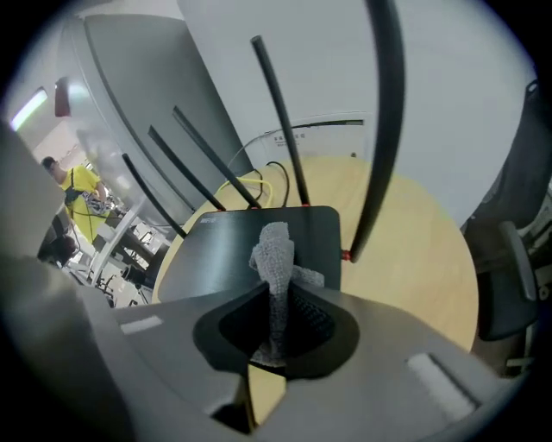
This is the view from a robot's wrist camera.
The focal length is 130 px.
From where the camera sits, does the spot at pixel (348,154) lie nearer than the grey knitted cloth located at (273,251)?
no
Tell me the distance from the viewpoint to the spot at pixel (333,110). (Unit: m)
0.252 metres or so.
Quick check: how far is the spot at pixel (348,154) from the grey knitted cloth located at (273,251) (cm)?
Roughly 33.3 centimetres in a straight line.
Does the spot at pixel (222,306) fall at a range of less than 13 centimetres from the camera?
yes
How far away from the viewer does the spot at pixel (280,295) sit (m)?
Approximately 0.089 metres.
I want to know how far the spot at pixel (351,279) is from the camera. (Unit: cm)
Looks like 13.1 centimetres.
